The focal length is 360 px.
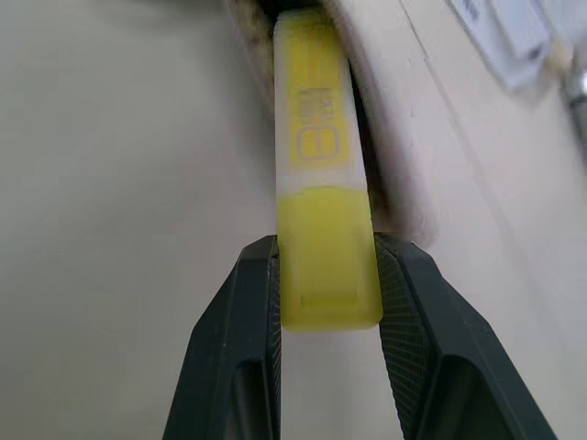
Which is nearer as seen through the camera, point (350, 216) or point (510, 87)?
point (350, 216)

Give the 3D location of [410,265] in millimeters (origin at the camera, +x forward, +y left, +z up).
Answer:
(73, -25, -9)

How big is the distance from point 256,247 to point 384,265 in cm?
3.1

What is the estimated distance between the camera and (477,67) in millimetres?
335

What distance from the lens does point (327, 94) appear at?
0.109 meters

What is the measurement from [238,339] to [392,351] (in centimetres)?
3.4

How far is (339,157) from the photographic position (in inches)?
3.92

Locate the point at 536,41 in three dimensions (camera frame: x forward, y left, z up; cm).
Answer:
(30.6, -21.0, 15.2)

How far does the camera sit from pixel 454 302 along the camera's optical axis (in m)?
0.065

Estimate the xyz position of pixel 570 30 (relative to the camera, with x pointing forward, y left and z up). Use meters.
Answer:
(0.290, -0.226, 0.153)

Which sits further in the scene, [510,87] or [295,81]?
[510,87]

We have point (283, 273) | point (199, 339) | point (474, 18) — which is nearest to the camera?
point (199, 339)

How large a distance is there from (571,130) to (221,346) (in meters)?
0.518

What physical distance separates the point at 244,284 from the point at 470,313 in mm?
41

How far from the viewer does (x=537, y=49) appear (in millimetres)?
308

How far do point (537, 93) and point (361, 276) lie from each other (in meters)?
0.427

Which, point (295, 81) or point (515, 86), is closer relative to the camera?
point (295, 81)

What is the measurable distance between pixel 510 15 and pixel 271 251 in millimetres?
349

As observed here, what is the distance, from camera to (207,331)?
6.3cm

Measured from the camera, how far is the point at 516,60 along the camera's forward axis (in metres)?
0.322

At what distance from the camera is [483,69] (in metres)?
0.340

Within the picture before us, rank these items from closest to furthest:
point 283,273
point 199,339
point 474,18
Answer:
point 199,339
point 283,273
point 474,18

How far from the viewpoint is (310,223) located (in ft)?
0.296
